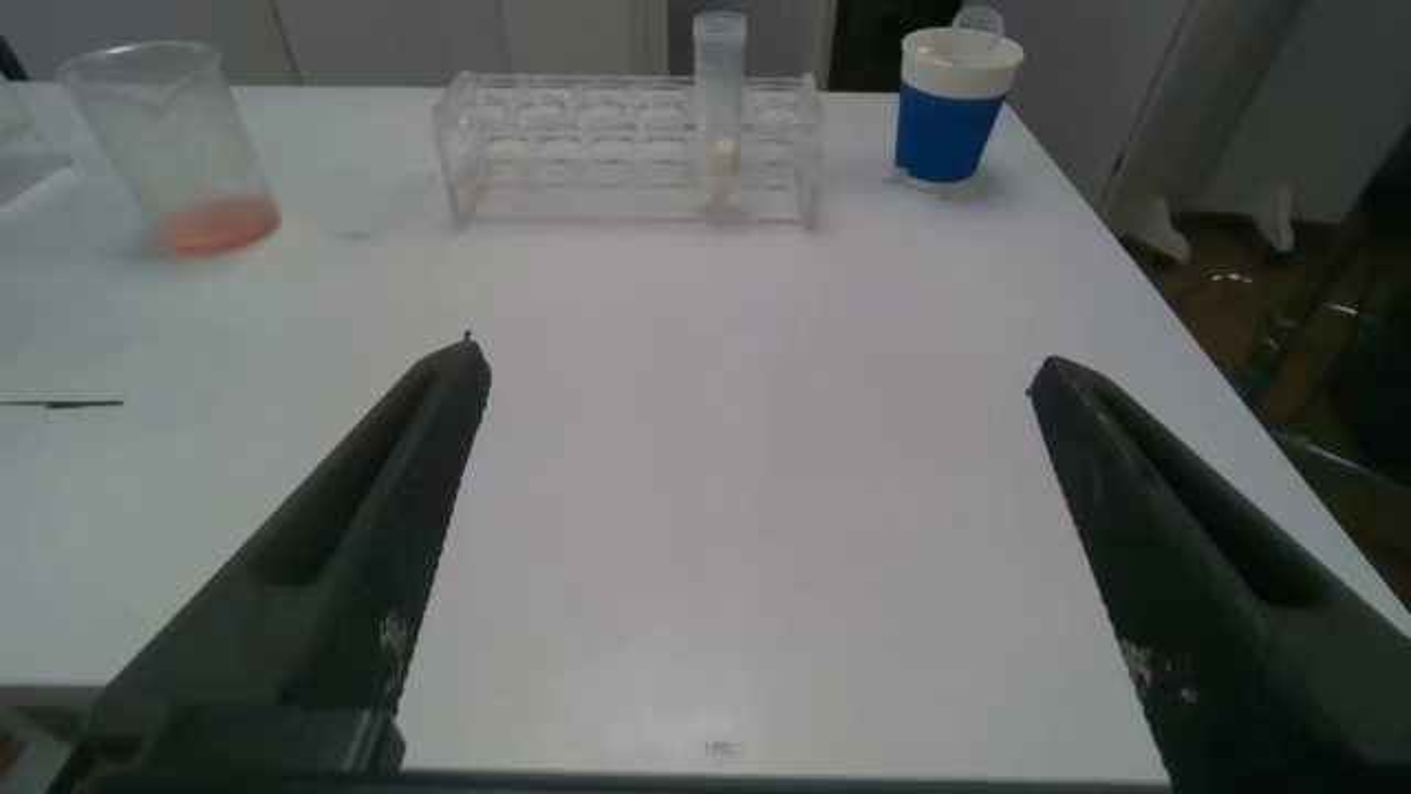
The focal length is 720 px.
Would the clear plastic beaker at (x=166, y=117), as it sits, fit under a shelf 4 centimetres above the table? Nope.
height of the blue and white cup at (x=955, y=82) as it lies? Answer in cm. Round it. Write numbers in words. Nine centimetres.
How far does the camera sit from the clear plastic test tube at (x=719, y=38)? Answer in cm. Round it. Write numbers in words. Forty-one centimetres.
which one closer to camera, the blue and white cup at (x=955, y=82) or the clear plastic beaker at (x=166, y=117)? The clear plastic beaker.
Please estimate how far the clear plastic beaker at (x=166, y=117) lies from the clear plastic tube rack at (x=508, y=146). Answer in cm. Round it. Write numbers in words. Eighteen centimetres.
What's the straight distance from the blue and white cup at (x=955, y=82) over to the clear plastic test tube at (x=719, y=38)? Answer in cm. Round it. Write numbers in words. Sixteen centimetres.
